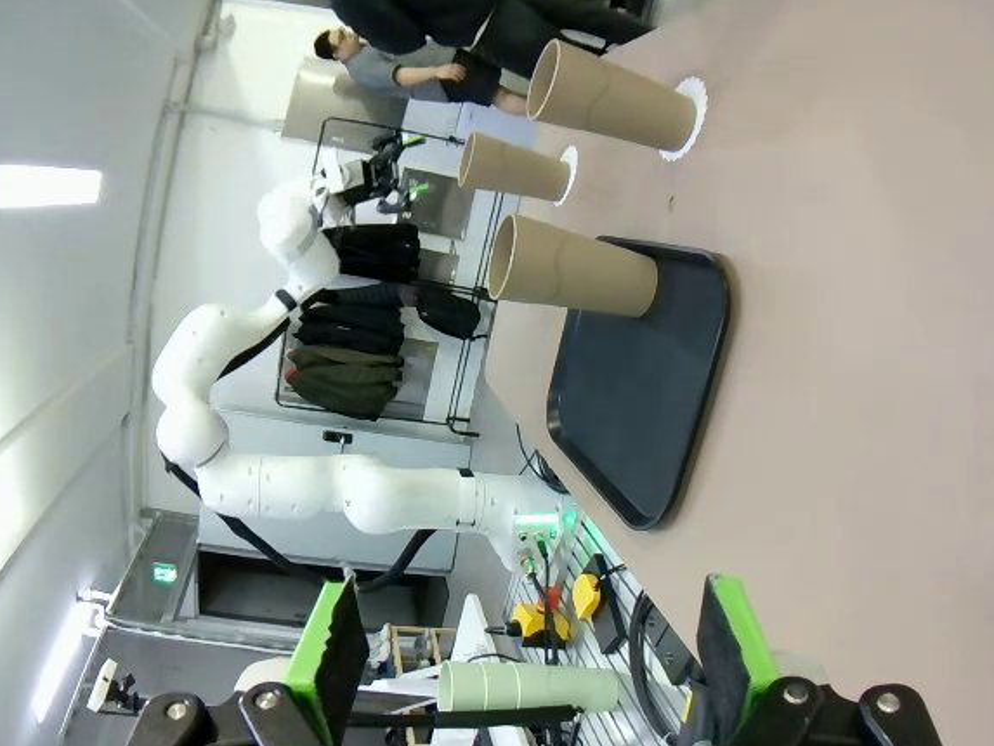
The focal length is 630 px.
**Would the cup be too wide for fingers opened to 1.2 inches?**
Yes

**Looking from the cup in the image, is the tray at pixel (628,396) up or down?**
Down

